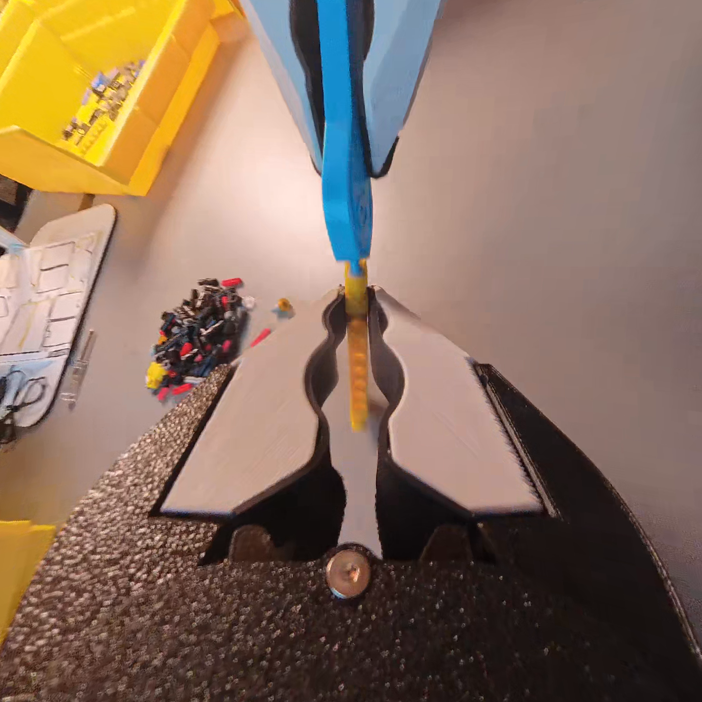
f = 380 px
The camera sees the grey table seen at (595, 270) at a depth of 16.2 cm.
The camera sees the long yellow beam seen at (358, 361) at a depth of 14.5 cm.
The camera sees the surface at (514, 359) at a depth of 17.0 cm.
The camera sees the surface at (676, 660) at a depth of 4.9 cm.
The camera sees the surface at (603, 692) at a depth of 4.4 cm.
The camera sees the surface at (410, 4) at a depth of 9.1 cm.
